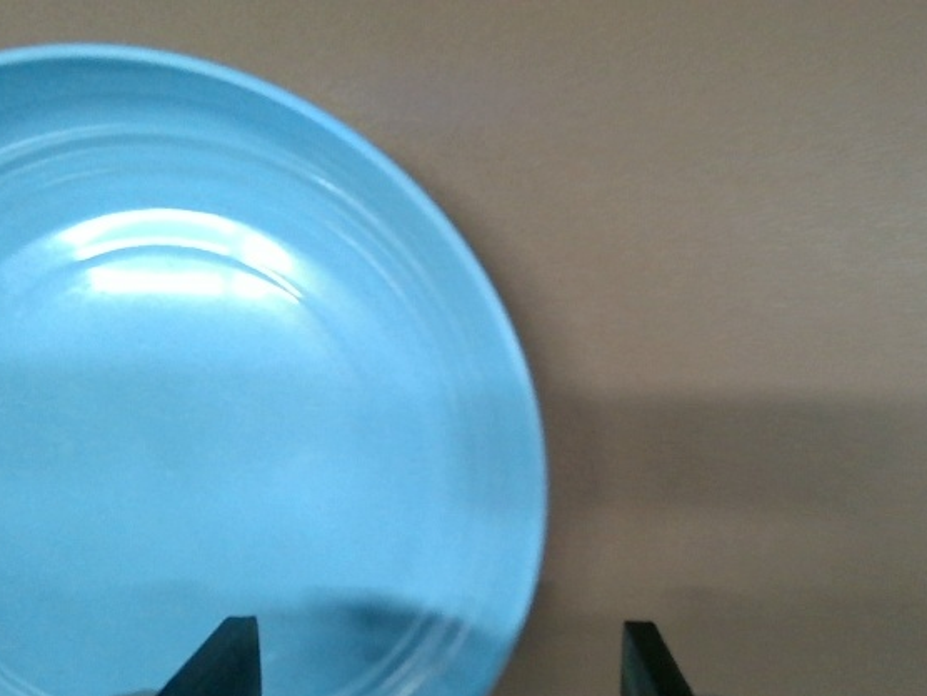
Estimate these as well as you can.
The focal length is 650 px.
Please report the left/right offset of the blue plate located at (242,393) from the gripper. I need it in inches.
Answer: Left 2.1in.
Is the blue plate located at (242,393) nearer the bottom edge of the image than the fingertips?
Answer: No.
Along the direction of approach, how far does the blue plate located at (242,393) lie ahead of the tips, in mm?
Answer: 11mm.
